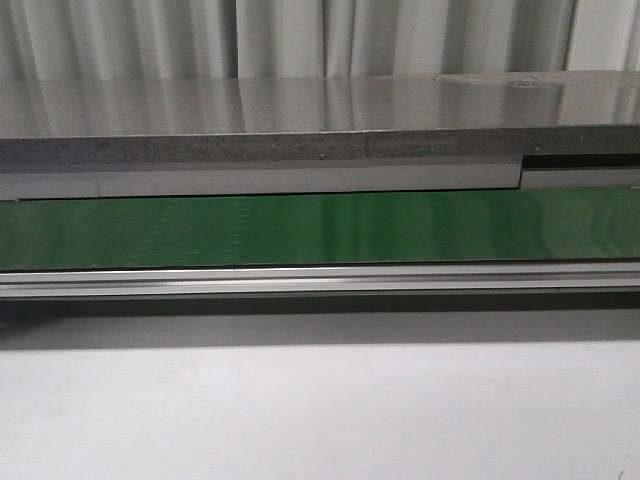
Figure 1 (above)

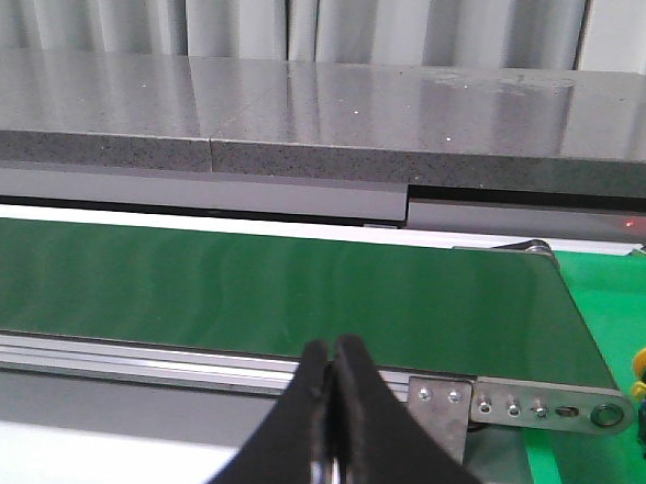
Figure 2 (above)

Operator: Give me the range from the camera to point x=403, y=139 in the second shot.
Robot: Roughly 597 millimetres.
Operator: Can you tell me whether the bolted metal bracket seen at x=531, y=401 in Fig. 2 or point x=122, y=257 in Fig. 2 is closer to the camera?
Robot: The bolted metal bracket seen at x=531, y=401 in Fig. 2.
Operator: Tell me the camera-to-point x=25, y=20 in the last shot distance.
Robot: Roughly 1163 millimetres.
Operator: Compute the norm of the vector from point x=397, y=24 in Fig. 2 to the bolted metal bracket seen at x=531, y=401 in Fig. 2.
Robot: Roughly 908 millimetres.
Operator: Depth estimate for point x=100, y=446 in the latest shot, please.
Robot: Roughly 332 millimetres.
